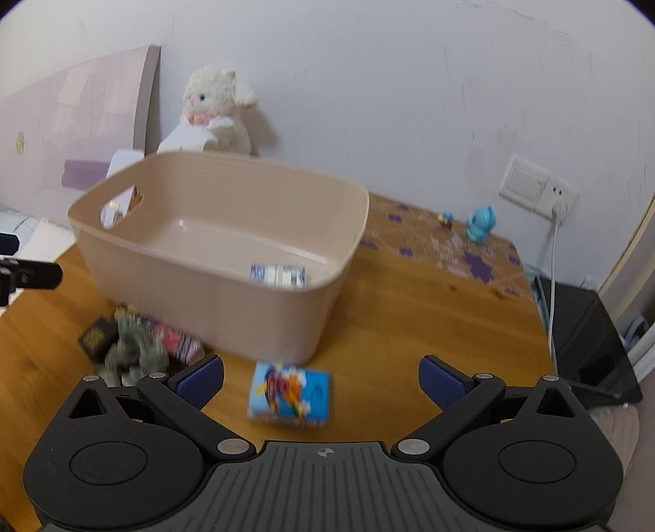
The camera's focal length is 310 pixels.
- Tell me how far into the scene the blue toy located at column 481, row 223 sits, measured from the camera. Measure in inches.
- Roughly 20.1 inches.
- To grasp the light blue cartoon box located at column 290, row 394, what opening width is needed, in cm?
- Roughly 6.8 centimetres.
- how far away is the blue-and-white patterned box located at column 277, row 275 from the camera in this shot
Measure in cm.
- Roughly 34.0 centimetres.
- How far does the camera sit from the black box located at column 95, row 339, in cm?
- Roughly 22.8 centimetres.
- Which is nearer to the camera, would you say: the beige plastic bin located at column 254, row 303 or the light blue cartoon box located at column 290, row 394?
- The beige plastic bin.
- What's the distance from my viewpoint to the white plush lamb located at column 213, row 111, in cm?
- Roughly 45.7 centimetres.
